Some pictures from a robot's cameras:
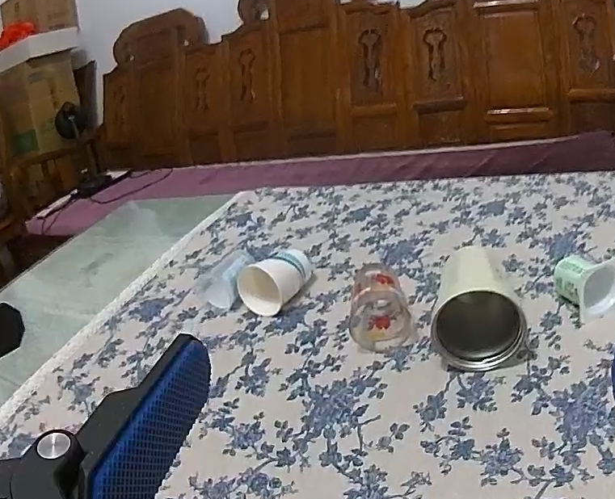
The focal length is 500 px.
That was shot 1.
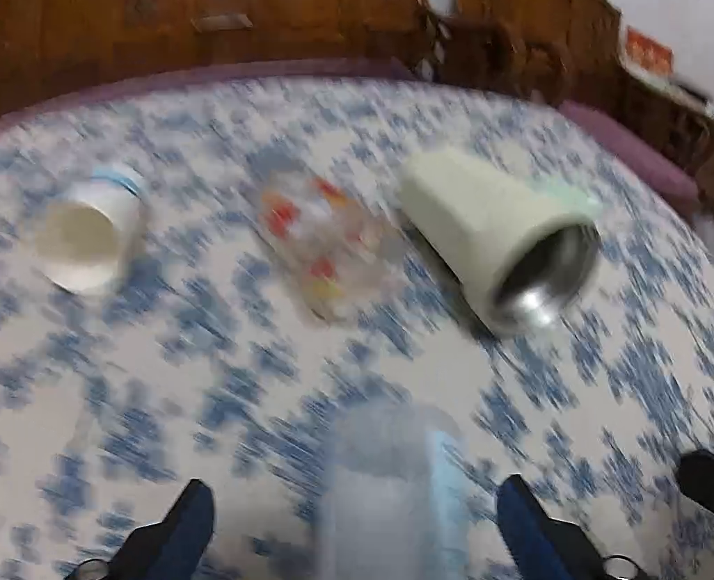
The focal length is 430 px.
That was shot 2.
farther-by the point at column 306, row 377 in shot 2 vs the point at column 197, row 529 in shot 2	0.13 m
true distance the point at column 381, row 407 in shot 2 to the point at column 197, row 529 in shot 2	0.14 m
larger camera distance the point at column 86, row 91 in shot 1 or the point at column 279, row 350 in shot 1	the point at column 86, row 91 in shot 1
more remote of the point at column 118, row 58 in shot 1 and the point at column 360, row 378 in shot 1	the point at column 118, row 58 in shot 1
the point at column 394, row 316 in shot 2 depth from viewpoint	0.26 m
